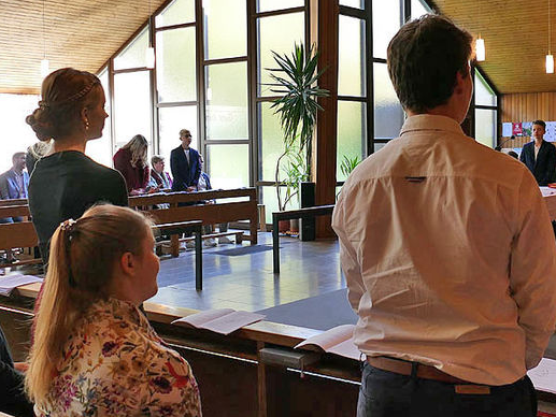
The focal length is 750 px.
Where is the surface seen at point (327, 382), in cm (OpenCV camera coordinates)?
(15, 50, 220)

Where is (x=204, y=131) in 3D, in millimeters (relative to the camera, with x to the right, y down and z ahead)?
(-1055, -1128, 11100)

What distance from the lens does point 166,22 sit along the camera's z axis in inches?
449

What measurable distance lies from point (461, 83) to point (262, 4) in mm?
9315

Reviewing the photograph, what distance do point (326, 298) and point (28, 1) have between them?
653 cm

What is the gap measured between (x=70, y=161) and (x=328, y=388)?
0.96 metres

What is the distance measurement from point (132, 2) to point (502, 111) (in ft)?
21.5

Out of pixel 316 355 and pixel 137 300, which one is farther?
pixel 316 355

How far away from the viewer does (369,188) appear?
4.51 feet

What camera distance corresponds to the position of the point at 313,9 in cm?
852

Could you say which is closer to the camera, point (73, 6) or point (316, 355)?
point (316, 355)

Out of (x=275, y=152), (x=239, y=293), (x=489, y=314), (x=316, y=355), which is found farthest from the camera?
(x=275, y=152)

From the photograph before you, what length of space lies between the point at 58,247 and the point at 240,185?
932cm

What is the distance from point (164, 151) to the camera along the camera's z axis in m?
11.8

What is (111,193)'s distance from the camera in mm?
1961

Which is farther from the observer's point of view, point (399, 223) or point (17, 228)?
point (17, 228)

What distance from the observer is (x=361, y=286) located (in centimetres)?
148

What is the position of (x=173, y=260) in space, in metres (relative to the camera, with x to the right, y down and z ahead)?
(-1.06, 0.53, 7.94)

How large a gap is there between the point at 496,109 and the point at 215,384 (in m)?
11.5

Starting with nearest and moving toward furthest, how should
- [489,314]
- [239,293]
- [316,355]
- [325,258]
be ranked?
1. [489,314]
2. [316,355]
3. [239,293]
4. [325,258]

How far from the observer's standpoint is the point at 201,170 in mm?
10030

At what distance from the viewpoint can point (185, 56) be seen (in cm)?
1124

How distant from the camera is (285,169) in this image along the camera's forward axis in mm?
9725
